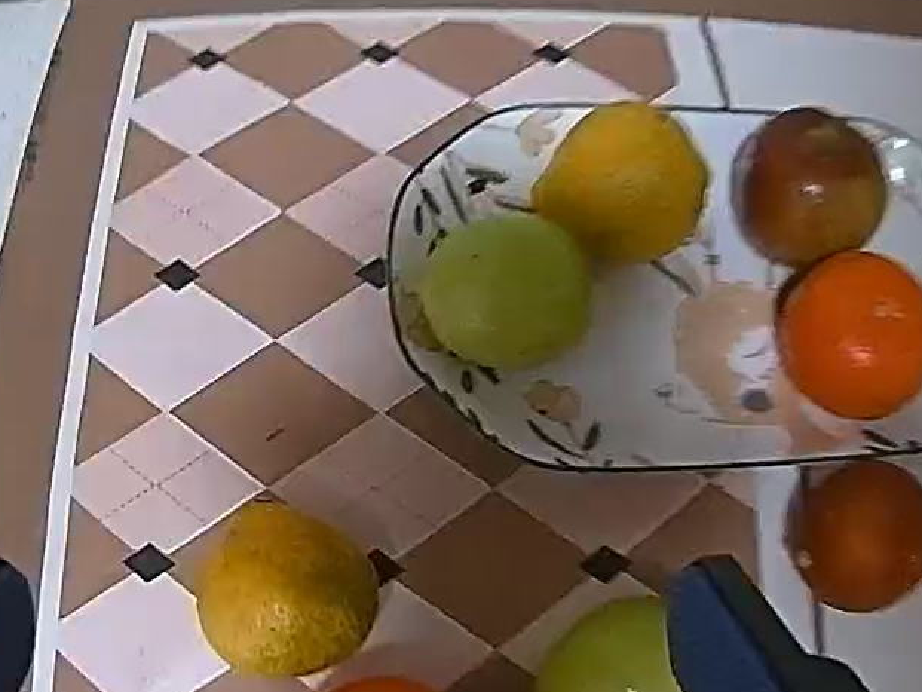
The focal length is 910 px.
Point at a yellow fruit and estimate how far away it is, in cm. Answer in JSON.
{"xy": [621, 181], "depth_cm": 32.0}
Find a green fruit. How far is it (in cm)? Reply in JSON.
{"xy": [505, 288], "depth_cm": 30.6}
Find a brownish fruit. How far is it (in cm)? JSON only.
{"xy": [811, 189], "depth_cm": 31.3}
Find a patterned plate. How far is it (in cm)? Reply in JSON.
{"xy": [671, 376], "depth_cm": 33.9}
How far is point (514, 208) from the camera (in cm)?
37.5
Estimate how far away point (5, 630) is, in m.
0.102
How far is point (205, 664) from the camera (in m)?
0.308
